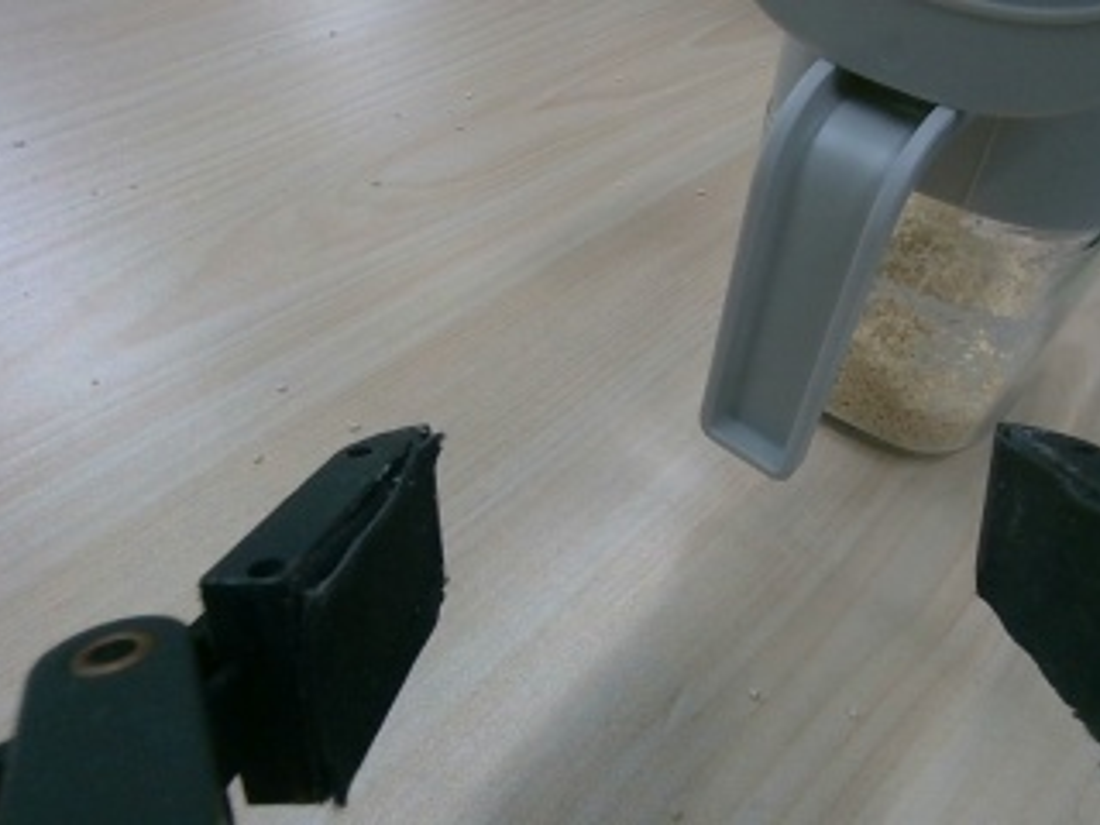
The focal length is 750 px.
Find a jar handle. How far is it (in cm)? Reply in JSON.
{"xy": [854, 142], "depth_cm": 11.1}
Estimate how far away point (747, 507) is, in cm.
17.3
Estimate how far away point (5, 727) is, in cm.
13.3
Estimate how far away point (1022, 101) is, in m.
0.097
